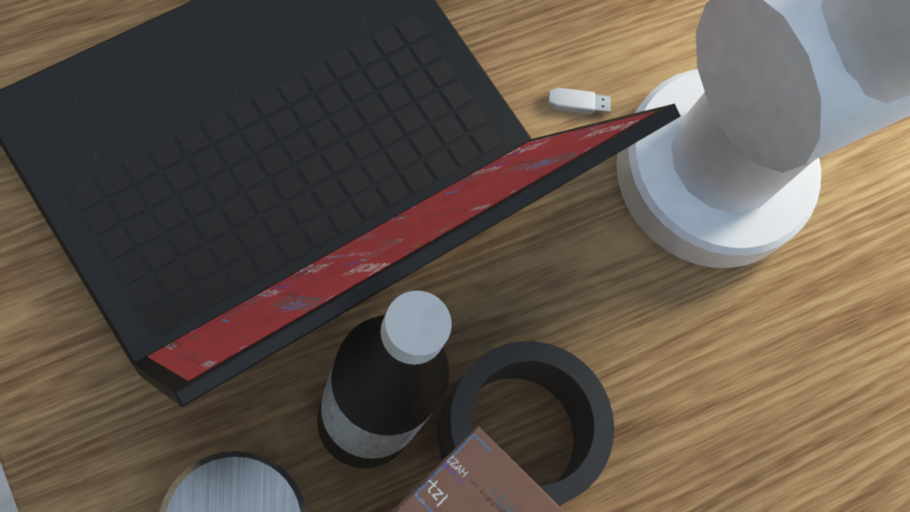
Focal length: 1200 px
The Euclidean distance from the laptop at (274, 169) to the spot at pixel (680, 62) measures thirty-one centimetres.
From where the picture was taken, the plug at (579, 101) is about eighty-four centimetres away.
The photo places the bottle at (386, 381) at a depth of fifty-eight centimetres.
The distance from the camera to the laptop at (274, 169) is seventy-eight centimetres.
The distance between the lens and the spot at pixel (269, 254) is seventy-six centimetres.
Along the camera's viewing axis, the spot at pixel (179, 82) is seventy-nine centimetres out.
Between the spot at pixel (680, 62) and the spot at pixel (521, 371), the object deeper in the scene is the spot at pixel (680, 62).
